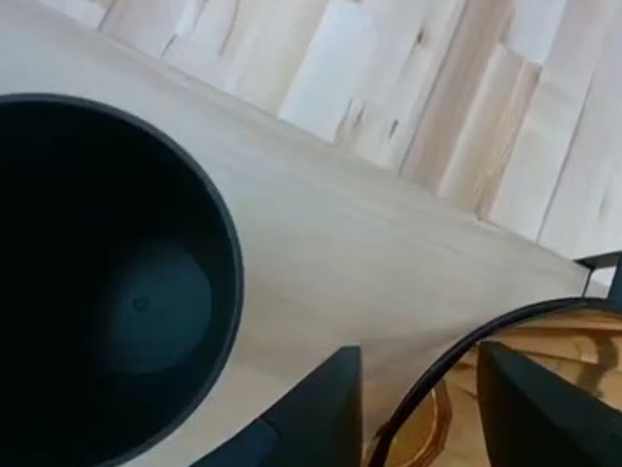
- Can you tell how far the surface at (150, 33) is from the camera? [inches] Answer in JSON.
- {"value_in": 16.7}
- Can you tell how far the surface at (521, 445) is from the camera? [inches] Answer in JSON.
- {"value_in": 3.1}
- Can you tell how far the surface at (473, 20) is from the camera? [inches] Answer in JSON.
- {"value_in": 18.3}
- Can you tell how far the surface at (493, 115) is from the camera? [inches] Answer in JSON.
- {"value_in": 17.8}
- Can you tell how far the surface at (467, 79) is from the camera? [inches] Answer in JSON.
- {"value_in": 17.9}
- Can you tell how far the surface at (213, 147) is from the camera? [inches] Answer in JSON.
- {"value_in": 10.7}
